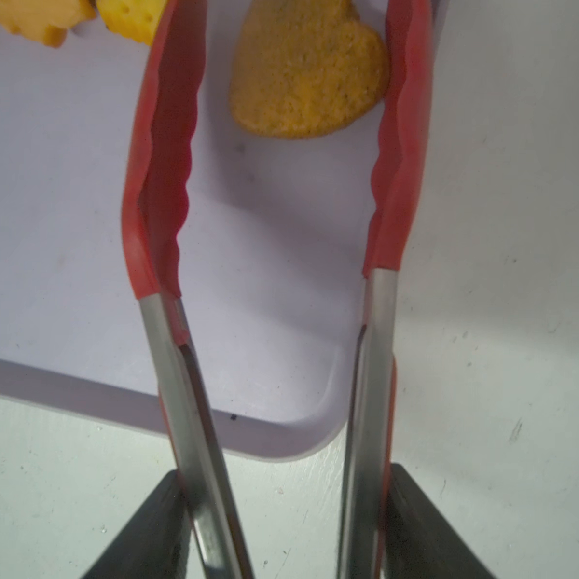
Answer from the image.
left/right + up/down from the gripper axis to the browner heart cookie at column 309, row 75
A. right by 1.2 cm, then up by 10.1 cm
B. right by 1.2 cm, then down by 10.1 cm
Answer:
A
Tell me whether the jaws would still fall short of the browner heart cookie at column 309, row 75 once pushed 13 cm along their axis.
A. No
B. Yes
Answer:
A
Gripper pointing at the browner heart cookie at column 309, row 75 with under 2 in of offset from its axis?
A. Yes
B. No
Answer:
B
